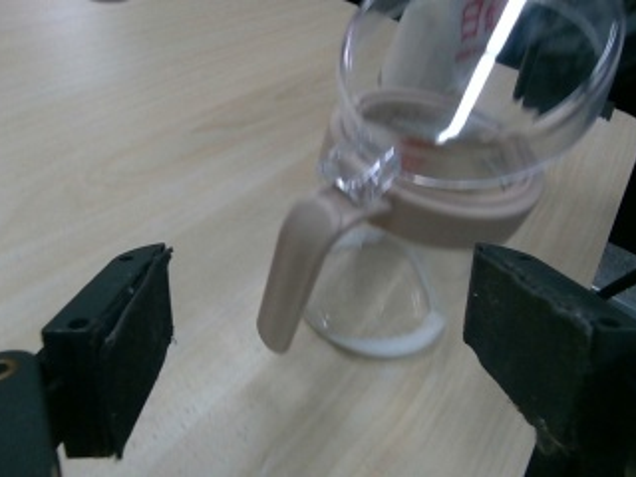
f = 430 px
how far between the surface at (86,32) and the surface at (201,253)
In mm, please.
roughly 275 millimeters

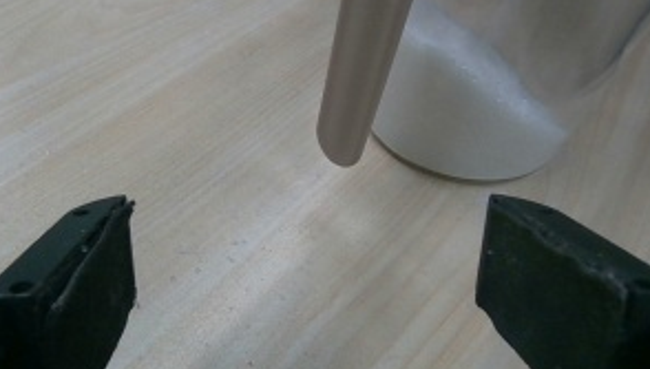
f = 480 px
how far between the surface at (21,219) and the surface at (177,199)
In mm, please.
roughly 50 millimeters

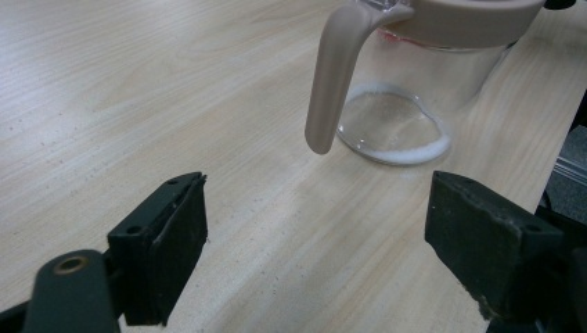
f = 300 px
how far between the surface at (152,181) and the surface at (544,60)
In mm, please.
roughly 340 millimeters

